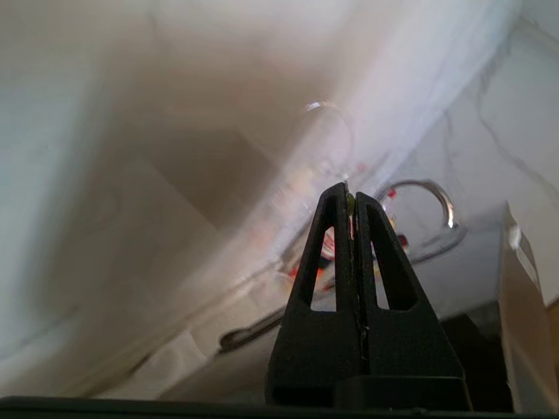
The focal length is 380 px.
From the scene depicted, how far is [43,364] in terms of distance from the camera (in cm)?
35.7

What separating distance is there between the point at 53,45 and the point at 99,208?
0.122 m

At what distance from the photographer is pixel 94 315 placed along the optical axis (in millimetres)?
362

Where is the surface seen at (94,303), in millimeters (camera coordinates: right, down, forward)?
(-164, 84, 350)

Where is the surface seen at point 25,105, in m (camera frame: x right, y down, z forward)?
(-0.118, -0.048, 0.186)

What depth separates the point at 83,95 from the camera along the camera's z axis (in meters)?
0.204

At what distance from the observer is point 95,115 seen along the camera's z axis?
0.711ft

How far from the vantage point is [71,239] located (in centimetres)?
27.3

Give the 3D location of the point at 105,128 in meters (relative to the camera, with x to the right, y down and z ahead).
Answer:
(-0.100, -0.047, 0.228)

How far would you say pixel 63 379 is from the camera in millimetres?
406

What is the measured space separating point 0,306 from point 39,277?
2.8cm

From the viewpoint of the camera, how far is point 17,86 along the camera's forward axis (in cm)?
17.7

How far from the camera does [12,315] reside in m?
0.280

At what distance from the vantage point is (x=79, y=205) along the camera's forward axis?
10.05 inches
